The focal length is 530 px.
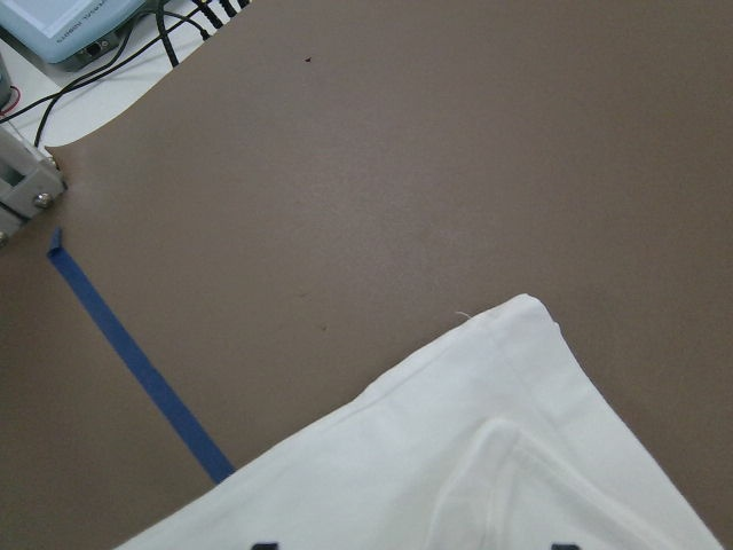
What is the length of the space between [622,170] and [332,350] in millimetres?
158

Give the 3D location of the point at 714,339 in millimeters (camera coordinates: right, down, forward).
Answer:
(134, 26, 205)

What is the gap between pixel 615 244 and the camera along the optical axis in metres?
0.231

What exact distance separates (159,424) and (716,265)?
0.251 metres

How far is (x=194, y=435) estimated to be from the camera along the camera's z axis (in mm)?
238

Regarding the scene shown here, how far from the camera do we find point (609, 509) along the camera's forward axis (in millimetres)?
185

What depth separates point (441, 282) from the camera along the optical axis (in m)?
0.243

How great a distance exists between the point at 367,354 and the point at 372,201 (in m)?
0.081

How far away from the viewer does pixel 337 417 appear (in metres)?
0.225

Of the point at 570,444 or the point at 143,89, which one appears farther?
the point at 143,89

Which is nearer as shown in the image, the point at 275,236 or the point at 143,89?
the point at 275,236

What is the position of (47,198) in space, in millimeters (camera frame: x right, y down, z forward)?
(-188, -44, 310)

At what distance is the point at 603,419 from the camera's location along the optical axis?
0.199 meters

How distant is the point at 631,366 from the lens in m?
0.208

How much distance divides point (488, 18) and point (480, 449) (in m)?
0.241

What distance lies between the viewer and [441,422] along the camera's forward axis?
21.4 centimetres

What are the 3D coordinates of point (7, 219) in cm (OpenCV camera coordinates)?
(-20.7, -3.1, 30.3)

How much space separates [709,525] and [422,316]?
0.128m

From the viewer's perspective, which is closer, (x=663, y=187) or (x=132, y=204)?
(x=663, y=187)

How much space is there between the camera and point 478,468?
7.97 inches

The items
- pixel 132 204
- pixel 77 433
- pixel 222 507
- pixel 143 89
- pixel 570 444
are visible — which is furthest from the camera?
pixel 143 89

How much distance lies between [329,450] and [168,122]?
0.754ft

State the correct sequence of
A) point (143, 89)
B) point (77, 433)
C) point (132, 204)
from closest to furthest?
point (77, 433) → point (132, 204) → point (143, 89)
